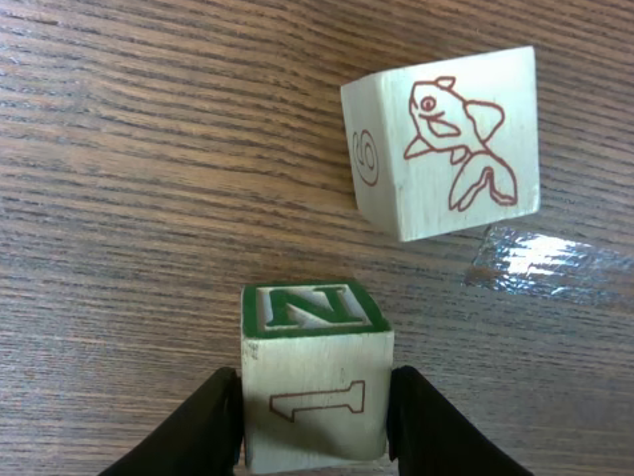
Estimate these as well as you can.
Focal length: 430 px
[request] What is the fingertip distance to the small wooden cube @ <440, 116>? [inches]
[reply] 2.4in
